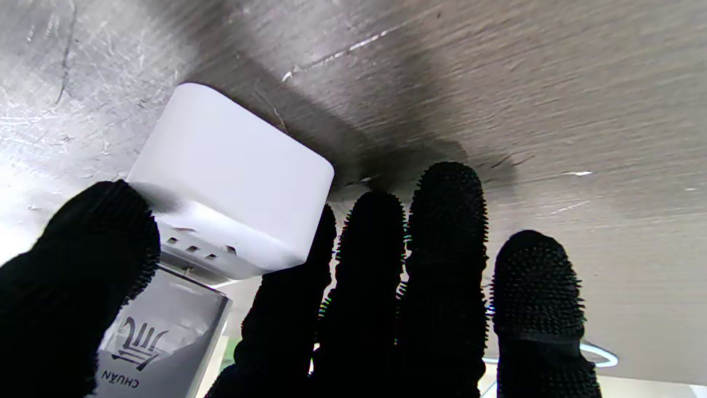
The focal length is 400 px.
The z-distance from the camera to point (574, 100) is 80 mm.
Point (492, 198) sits 121 mm from the camera.
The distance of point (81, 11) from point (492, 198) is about 112 mm.
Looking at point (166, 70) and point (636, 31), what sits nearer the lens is point (636, 31).
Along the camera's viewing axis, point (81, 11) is 77 mm out.
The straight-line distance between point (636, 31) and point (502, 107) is 25 mm.
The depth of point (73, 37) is 83 mm.
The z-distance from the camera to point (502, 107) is 85 mm.
